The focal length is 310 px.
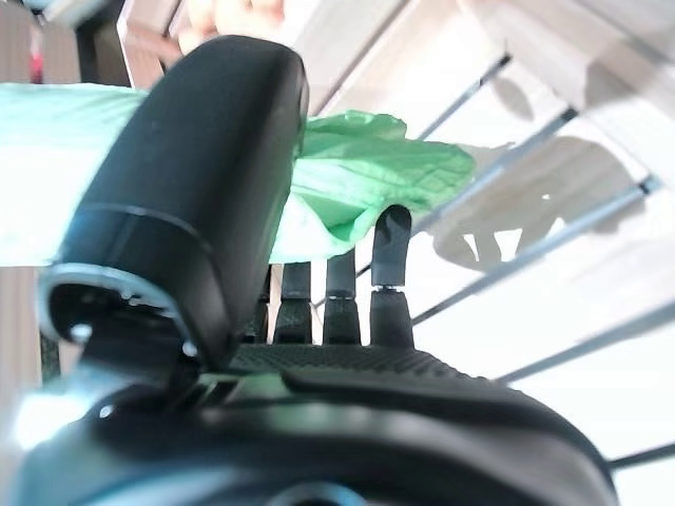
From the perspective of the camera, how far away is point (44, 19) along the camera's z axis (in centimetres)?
49.4

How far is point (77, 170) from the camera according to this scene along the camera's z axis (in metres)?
0.102

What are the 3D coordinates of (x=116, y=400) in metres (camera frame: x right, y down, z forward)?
(-0.030, 0.023, 0.050)

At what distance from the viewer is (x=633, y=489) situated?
0.691 feet

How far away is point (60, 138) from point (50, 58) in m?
0.523

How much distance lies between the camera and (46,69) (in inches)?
17.48

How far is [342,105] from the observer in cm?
33.5

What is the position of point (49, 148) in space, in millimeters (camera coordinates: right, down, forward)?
(-83, -34, 102)

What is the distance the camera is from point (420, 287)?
313 millimetres

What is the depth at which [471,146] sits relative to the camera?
287 millimetres

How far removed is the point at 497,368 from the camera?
10.57 inches

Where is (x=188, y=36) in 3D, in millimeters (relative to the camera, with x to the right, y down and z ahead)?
(-210, -374, 552)

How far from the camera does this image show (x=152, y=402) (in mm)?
51
